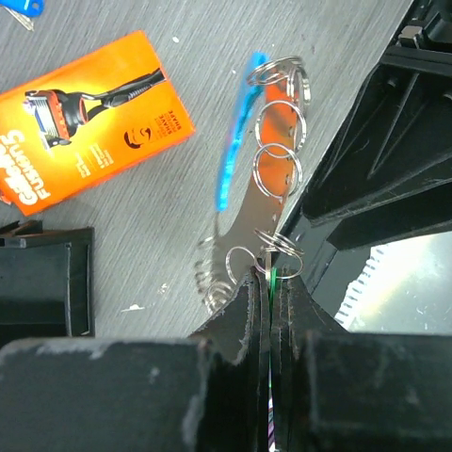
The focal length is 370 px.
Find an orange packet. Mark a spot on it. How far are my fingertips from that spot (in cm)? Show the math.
Where the fingertips would meet: at (273, 273), depth ≈ 14.9 cm
Orange packet: at (95, 117), depth ≈ 33.2 cm
Forward = object depth − fingertip depth = 33.2 − 14.9 = 18.3 cm
Right of the fingertips ≈ -16.5 cm
Down from the fingertips ≈ -11.9 cm
Total distance = √(forward² + right² + down²) = √(18.3² + (-16.5)² + (-11.9)²) = 27.4 cm
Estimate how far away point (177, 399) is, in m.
0.031
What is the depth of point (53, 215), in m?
0.360
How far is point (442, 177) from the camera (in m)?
0.145
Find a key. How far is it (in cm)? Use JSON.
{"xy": [28, 24], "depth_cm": 32.4}
